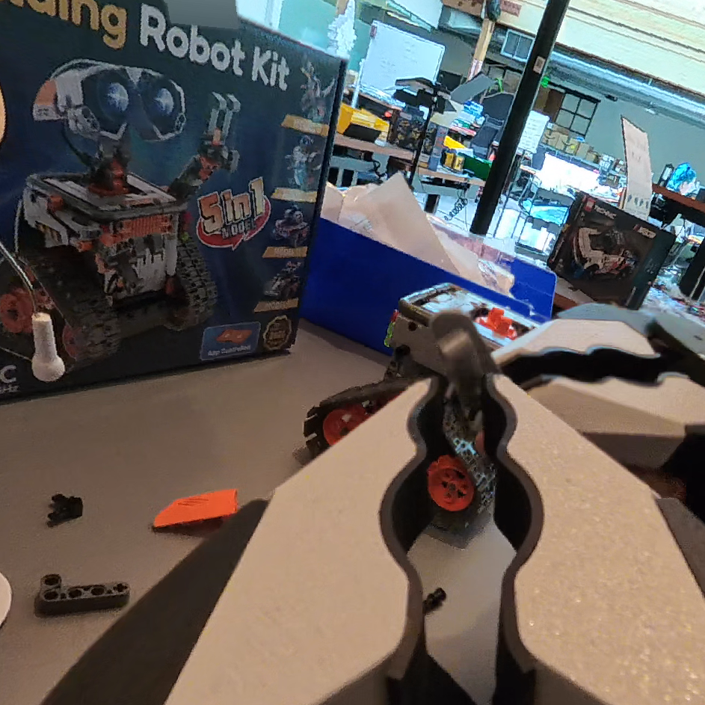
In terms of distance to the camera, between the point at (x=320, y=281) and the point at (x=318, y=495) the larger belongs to the point at (x=320, y=281).
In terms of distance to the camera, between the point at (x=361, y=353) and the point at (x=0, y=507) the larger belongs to the point at (x=361, y=353).
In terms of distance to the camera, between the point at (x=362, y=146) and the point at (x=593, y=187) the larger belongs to the point at (x=593, y=187).
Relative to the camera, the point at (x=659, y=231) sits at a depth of 158.1 cm.
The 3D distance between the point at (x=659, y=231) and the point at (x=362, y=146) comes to 156.0 cm.
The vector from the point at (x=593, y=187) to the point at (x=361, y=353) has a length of 501.0 cm.
